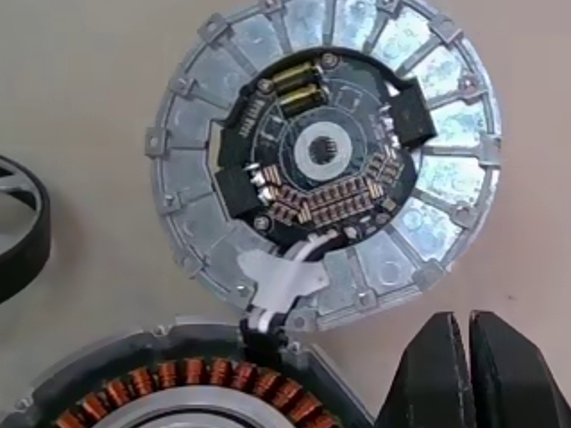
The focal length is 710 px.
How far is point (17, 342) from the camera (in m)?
0.20
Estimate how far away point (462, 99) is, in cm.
17.2
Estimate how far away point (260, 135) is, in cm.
18.2
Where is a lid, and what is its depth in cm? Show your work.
Location: (324, 142)
Edge pixels: (160, 212), (494, 91)
Size in the image = √((494 - 160)² + (212 - 91)²) = 355 px
Real size ≈ 8.7 cm
Distance from the camera = focal length × real size / size in the image = 710 × 8.7 / 355 = 17.4 cm
